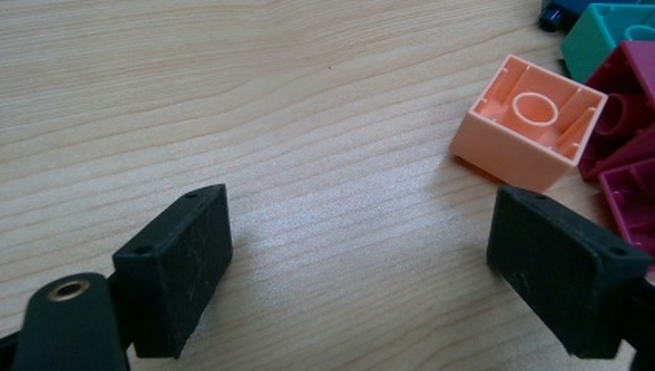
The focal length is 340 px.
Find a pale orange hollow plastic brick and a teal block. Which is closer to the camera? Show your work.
Pale orange hollow plastic brick: at (521, 136), depth ≈ 9.2 cm
Teal block: at (610, 23), depth ≈ 12.5 cm
Compare the depths: 9.2 < 12.5
Closer: pale orange hollow plastic brick
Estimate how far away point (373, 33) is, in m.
0.15
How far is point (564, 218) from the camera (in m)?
0.07
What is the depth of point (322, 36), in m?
0.15
